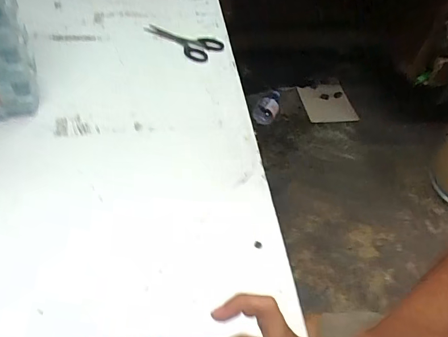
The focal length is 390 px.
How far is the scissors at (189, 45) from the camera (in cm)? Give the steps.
Edge pixels: (144, 29), (224, 47)
Physical size across the view ≈ 14.5 cm
Apparent size = √((224 - 144)² + (47 - 29)²) = 82 px
Depth = focal length × physical size / apparent size = 390 × 14.5 / 82 = 69.0 cm
